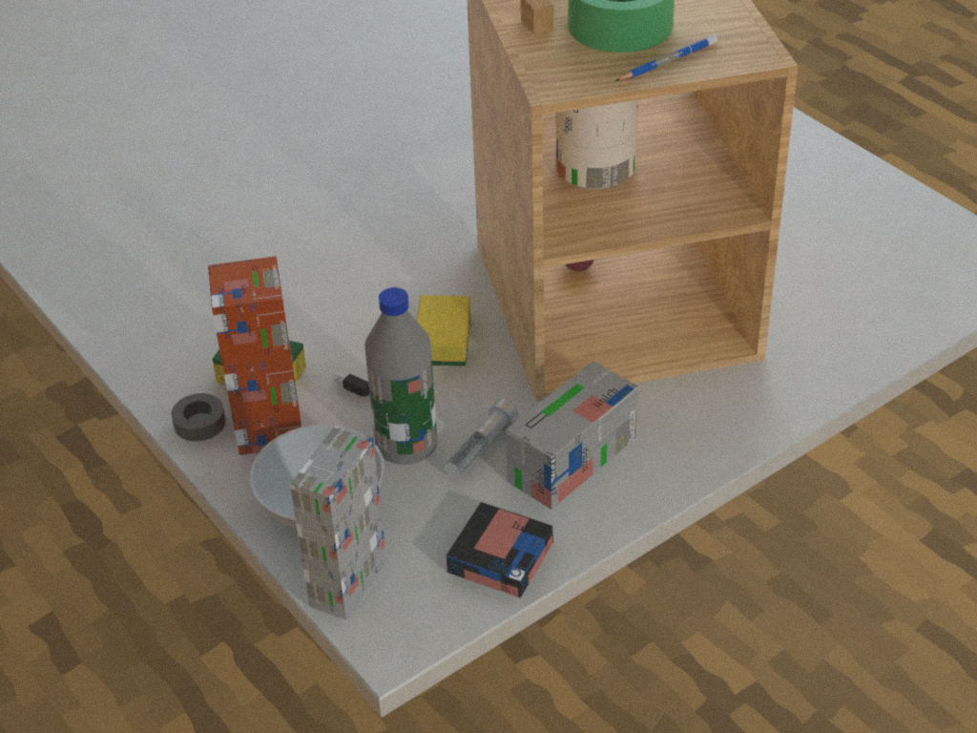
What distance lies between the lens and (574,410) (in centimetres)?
168.0

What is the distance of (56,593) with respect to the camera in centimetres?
266.9

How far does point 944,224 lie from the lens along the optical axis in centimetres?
202.3

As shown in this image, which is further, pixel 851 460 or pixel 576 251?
pixel 851 460

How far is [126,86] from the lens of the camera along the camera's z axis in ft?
7.616

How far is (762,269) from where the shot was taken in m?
1.766

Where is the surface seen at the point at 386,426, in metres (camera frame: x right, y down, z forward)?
(-0.107, 0.063, 1.705)

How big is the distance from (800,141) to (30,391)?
1.585 meters

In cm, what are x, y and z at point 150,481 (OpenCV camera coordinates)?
(-59.7, 20.3, 285.4)

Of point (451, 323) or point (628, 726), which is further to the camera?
point (628, 726)

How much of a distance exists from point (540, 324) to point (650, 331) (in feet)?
0.632

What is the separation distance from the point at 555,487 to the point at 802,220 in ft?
1.910

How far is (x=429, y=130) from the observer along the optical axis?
7.265 ft

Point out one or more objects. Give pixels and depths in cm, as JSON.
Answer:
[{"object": "box", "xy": [339, 521], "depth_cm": 150.0}, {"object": "pen", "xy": [669, 57], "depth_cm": 159.4}]

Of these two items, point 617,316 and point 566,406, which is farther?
point 617,316

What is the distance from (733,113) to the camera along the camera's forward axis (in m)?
1.772

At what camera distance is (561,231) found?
1.710m

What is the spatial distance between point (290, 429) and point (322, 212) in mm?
430
